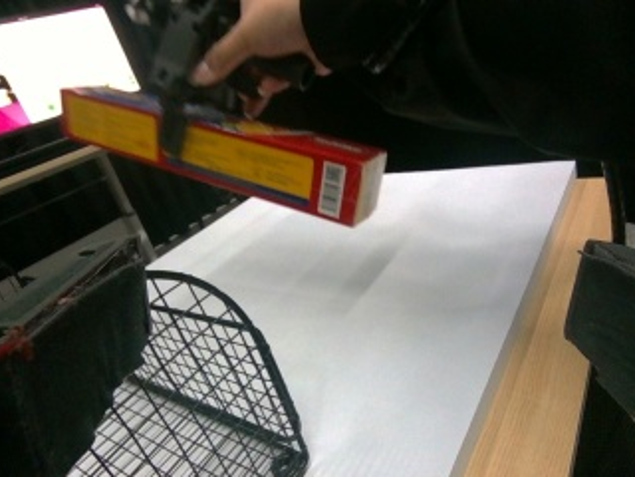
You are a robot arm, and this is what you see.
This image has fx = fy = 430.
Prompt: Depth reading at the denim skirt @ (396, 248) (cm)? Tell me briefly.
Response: I can't find the denim skirt in this picture.

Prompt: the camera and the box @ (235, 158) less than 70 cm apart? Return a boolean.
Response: true

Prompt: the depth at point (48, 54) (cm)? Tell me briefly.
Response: Roughly 140.5 cm.

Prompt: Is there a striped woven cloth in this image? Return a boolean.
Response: false

